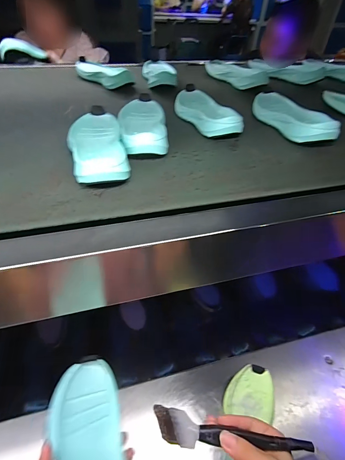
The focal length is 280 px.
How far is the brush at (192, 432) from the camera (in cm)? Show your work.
Edges: (154, 413), (313, 452)
Physical size across the view ≈ 17.7 cm
Apparent size = √((313 - 154)² + (452 - 413)²) = 164 px
Depth = focal length × physical size / apparent size = 280 × 17.7 / 164 = 30.2 cm
